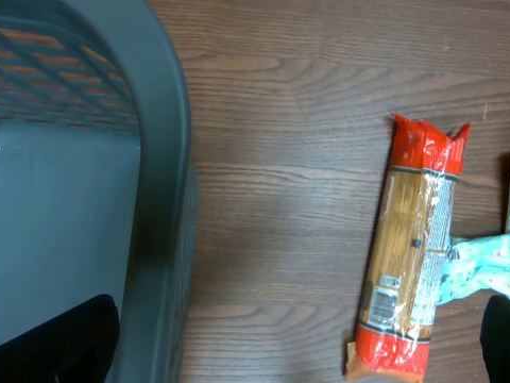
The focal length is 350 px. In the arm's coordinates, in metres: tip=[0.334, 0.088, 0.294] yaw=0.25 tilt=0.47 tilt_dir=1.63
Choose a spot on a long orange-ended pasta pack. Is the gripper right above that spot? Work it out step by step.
Long orange-ended pasta pack: at (389, 350)
Going straight down, the gripper lands at: (268, 223)
Gap right in the picture ≈ 0.132 m
Gap up in the picture ≈ -0.138 m
Picture right, in the arm's axes = (cos(yaw), sin(yaw)) = (cos(0.25), sin(0.25)) = (0.969, 0.247)
Picture up, in the arm's axes = (-sin(yaw), cos(yaw)) = (-0.247, 0.969)
Move = gap right × picture right + gap up × picture up = 0.132 × (0.969, 0.247) + (-0.138) × (-0.247, 0.969) = (0.162, -0.101) m
New position = tip + move = (0.334, 0.088) + (0.162, -0.101) = (0.496, -0.013) m
Distance to move = √(0.162² + (-0.101)²) = 0.191 m
Lined up (within 0.02 m)? 0.191 ≥ 0.02, so no
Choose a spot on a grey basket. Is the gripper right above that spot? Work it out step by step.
Grey basket: at (70, 80)
Going straight down, the gripper lands at: (268, 223)
Gap right in the picture ≈ -0.129 m
Gap up in the picture ≈ 0.104 m
Picture right, in the arm's axes = (cos(yaw), sin(yaw)) = (cos(0.25), sin(0.25)) = (0.969, 0.247)
Picture up, in the arm's axes = (-sin(yaw), cos(yaw)) = (-0.247, 0.969)
Move = gap right × picture right + gap up × picture up = -0.129 × (0.969, 0.247) + 0.104 × (-0.247, 0.969) = (-0.151, 0.069) m
New position = tip + move = (0.334, 0.088) + (-0.151, 0.069) = (0.183, 0.157) m
Distance to move = √((-0.151)² + 0.069²) = 0.166 m
Lined up (within 0.02 m)? 0.166 ≥ 0.02, so no
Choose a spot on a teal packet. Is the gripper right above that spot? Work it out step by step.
Teal packet: at (492, 262)
Going straight down, the gripper lands at: (268, 223)
Gap right in the picture ≈ 0.252 m
Gap up in the picture ≈ -0.043 m
Picture right, in the arm's axes = (cos(yaw), sin(yaw)) = (cos(0.25), sin(0.25)) = (0.969, 0.247)
Picture up, in the arm's axes = (-sin(yaw), cos(yaw)) = (-0.247, 0.969)
Move = gap right × picture right + gap up × picture up = 0.252 × (0.969, 0.247) + (-0.043) × (-0.247, 0.969) = (0.255, 0.021) m
New position = tip + move = (0.334, 0.088) + (0.255, 0.021) = (0.589, 0.109) m
Distance to move = √(0.255² + 0.021²) = 0.256 m
Lined up (within 0.02 m)? 0.256 ≥ 0.02, so no
